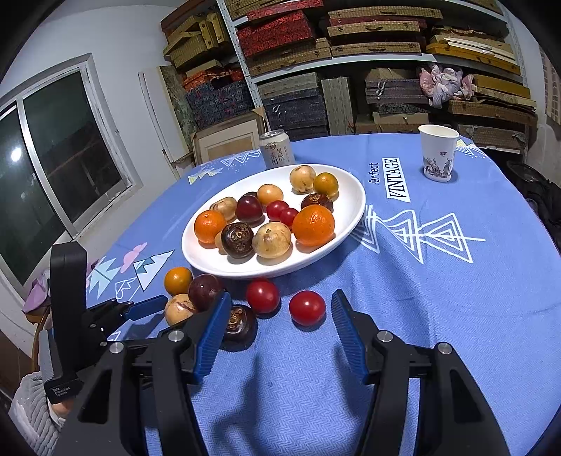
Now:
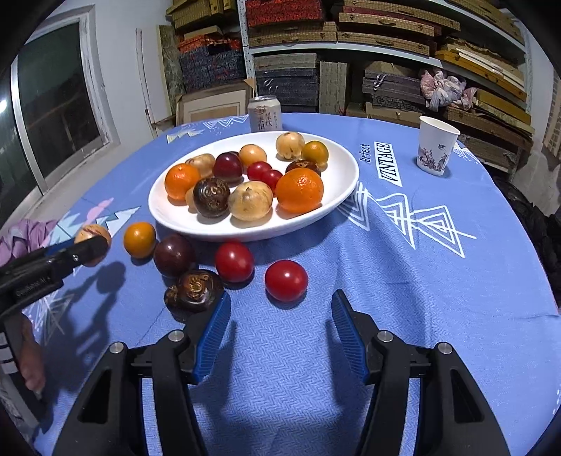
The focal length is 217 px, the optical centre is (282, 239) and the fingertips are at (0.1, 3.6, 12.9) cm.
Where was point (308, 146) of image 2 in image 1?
[319, 178]
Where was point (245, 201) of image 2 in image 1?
[267, 243]
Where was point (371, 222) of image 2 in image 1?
[380, 245]
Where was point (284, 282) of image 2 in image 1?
[305, 309]
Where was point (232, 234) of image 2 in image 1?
[259, 273]
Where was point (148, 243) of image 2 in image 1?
[186, 285]
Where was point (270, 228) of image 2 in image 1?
[291, 264]
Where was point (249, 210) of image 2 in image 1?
[271, 250]
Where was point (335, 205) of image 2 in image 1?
[347, 233]
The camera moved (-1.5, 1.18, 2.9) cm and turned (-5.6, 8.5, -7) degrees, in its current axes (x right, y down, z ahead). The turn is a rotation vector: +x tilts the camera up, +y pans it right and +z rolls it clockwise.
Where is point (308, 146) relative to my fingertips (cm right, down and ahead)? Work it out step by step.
Match in image 1: (319, 178)
Lens distortion: too large to triangulate
Depth ≈ 26.3 cm
Right of the camera ≈ 3.5 cm
Down from the camera ≈ -12.2 cm
Offset = (right, down, depth) − fingertips = (3.5, -12.2, 26.3) − (0.1, 3.6, 12.9) = (3.4, -15.8, 13.4) cm
Would closing now pinch that exact spot? no
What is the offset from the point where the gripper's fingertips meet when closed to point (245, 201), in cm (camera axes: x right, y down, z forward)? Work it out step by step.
Match in image 1: (267, 243)
Lens distortion: small
With the camera's turn undone = (267, 243) rotated by (5.6, -8.5, 7) degrees = (235, 218)
Shift in y = 218 − 201 = 17 px
Pixels from centre = 218 − 239 = -21 px
Depth = (focal length × move down − pixels from centre × move ahead) / shift = (217 × 1.18 − (-21) × 2.9) / 17 = (256.06 − (-60.9)) / 17 = 316.96 / 17 = 18.6 cm
Right of the camera = (x − centre x) × depth / focal length = (245 − 282) × 18.6 / 217 = -3.2 cm
Down from the camera = (y − centre y) × depth / focal length = (201 − 239) × 18.6 / 217 = -3.3 cm
Offset = (right, down, depth) − fingertips = (-3.2, -3.3, 18.6) − (0.1, 3.6, 12.9) = (-3.3, -6.9, 5.7) cm
Would closing now pinch that exact spot? no
